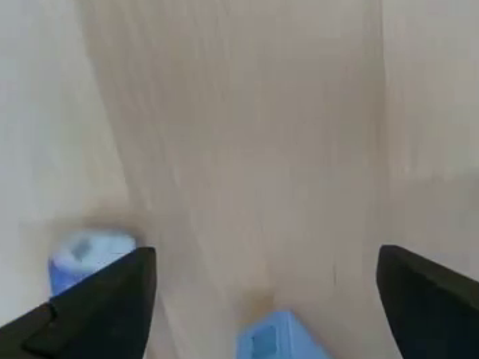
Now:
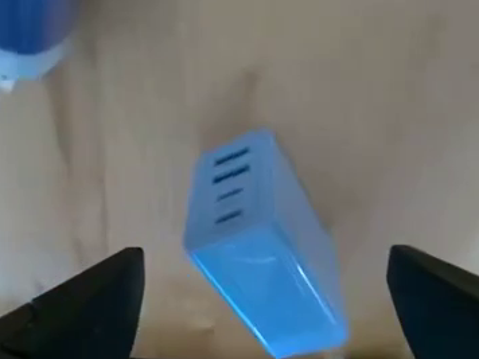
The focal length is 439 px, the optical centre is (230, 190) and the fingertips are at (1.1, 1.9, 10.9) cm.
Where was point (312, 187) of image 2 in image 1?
[334, 346]
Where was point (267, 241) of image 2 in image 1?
out of view
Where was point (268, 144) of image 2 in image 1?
[288, 322]
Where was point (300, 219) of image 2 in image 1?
out of view
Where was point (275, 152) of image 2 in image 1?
[295, 328]
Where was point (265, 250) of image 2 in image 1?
out of view
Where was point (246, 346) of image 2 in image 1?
out of view
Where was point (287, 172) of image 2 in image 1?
[309, 343]
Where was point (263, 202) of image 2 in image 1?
out of view
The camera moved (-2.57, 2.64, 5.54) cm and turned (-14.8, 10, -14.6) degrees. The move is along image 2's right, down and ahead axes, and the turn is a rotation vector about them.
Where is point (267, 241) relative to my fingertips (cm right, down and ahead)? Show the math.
Same point in image 1: out of view, so can't triangulate
Estimated depth ≈ 10.3 cm
Right of the camera = (x − centre x) × depth ÷ focal length = (267 − 230) × 10.3 ÷ 439 = 0.9 cm
Down from the camera = (y − centre y) × depth ÷ focal length = (241 − 190) × 10.3 ÷ 439 = 1.2 cm
From the fingertips = (right, down, depth) − fingertips = (0.9, 1.2, 10.3) − (1.1, 1.9, 10.9) = (-0.2, -0.7, -0.6) cm
Between the fingers? yes
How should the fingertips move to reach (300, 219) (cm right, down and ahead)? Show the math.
Same point in image 1: out of view, so can't triangulate
Estimated depth ≈ 12.8 cm
Right of the camera = (x − centre x) × depth ÷ focal length = (300 − 230) × 12.8 ÷ 439 = 2.0 cm
Down from the camera = (y − centre y) × depth ÷ focal length = (219 − 190) × 12.8 ÷ 439 = 0.8 cm
From the fingertips = (right, down, depth) − fingertips = (2.0, 0.8, 12.8) − (1.1, 1.9, 10.9) = (0.9, -1.1, 1.9) cm
Between the fingers? no
